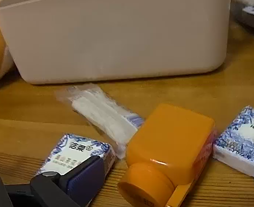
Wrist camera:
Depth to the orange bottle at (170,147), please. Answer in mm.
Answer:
181mm or so.
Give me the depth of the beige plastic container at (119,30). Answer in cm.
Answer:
Maybe 27.5cm.
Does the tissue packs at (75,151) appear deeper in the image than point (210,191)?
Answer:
Yes
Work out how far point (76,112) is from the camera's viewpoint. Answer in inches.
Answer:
Its depth is about 11.7in.
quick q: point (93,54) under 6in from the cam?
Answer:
No
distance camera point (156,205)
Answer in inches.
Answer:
It's roughly 6.5in from the lens.
